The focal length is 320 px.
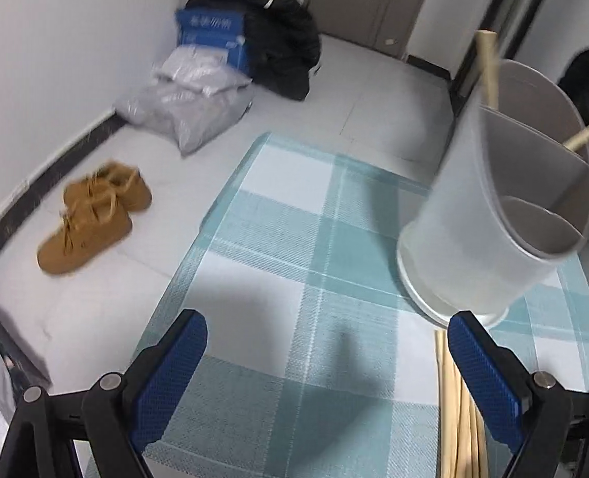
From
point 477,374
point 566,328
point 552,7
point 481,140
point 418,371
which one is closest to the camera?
point 477,374

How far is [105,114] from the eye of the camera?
2.809 ft

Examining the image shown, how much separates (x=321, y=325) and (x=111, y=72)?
103.3 cm

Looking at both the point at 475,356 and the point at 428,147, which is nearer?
the point at 475,356

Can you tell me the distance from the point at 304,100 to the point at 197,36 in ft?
1.75

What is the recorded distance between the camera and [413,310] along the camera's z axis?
0.23 metres

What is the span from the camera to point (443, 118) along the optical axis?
1491 mm

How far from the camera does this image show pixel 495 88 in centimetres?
14.6

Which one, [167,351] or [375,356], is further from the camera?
[375,356]

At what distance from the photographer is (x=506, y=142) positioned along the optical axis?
15.9cm

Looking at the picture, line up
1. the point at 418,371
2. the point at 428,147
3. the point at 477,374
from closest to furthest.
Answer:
the point at 477,374
the point at 418,371
the point at 428,147

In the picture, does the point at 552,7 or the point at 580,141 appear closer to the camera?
the point at 580,141

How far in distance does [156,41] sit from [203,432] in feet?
3.93

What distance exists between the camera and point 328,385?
0.18 m

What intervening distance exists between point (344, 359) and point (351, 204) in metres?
0.14

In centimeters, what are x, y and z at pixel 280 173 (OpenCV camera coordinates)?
(-1.3, -6.1, 29.3)

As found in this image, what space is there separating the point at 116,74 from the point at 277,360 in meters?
1.05

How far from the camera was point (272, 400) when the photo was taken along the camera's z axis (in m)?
0.17

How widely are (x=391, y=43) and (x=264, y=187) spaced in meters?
2.35

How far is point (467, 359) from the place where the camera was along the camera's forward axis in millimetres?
87

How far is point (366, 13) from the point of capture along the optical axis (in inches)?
73.92

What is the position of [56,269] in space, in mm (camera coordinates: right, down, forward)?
(-553, 74, 577)

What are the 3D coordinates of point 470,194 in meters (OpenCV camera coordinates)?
(0.098, -0.025, 0.157)
